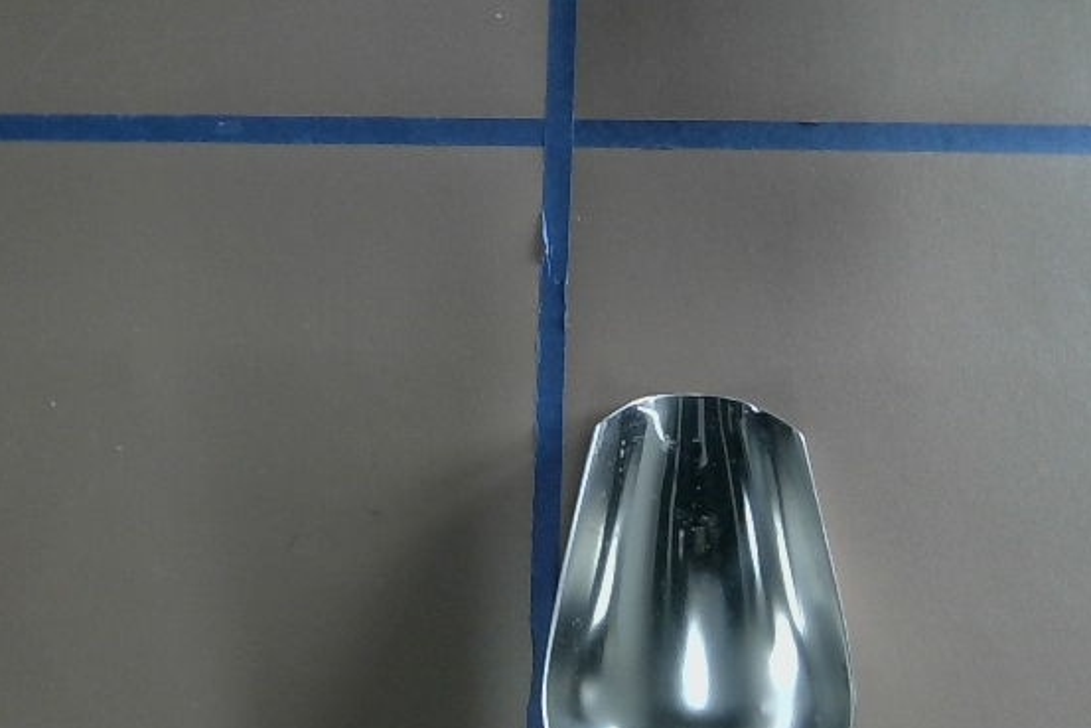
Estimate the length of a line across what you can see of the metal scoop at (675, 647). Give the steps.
Physical size ≈ 10.1 cm
Opposite edges: (547, 647), (849, 647)
Size in the image = 849 - 547 = 302 px
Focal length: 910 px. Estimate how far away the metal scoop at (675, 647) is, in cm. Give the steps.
Distance from the camera = focal length · physical size / size in the image = 910 · 10.1 / 302 = 30.4 cm
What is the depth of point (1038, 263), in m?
0.33
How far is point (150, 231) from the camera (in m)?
0.34
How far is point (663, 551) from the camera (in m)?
0.31
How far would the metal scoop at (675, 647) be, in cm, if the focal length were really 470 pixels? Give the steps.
Distance from the camera = focal length · physical size / size in the image = 470 · 10.1 / 302 = 15.7 cm
